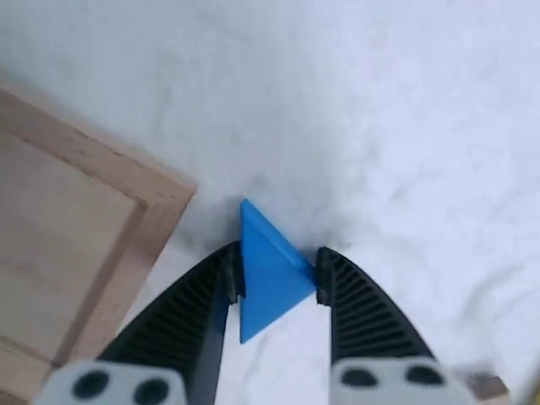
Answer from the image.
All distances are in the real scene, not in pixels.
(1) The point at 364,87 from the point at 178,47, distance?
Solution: ~0.049m
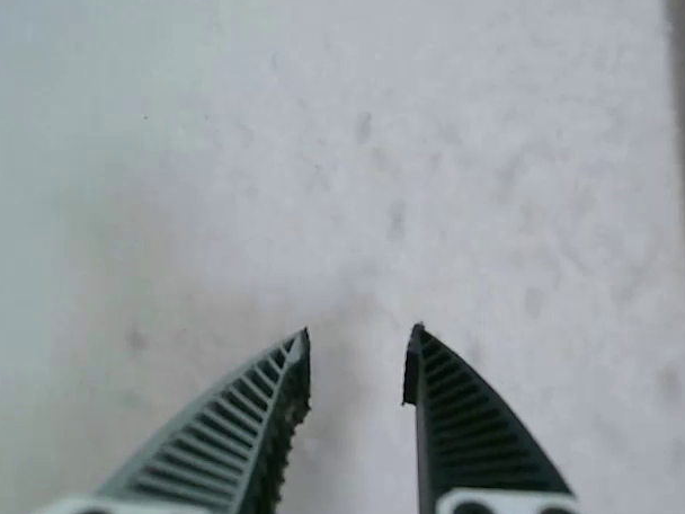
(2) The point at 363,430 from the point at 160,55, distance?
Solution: ~0.140m
